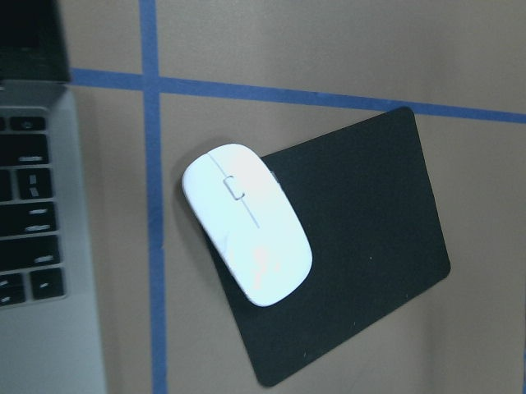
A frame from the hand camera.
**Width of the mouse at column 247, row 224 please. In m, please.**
The real-world width of the mouse at column 247, row 224 is close to 0.058 meters.

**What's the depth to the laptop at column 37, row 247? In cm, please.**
The depth of the laptop at column 37, row 247 is 21.0 centimeters.

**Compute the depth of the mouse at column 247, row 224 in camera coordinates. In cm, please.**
Seen from the camera, the mouse at column 247, row 224 lies at a depth of 24.5 centimeters.

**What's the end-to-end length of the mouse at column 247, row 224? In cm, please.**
The longest measurement of the mouse at column 247, row 224 is around 11.1 centimeters.

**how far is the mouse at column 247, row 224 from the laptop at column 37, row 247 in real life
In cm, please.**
The real-world distance between the laptop at column 37, row 247 and the mouse at column 247, row 224 is approximately 12.0 centimeters.

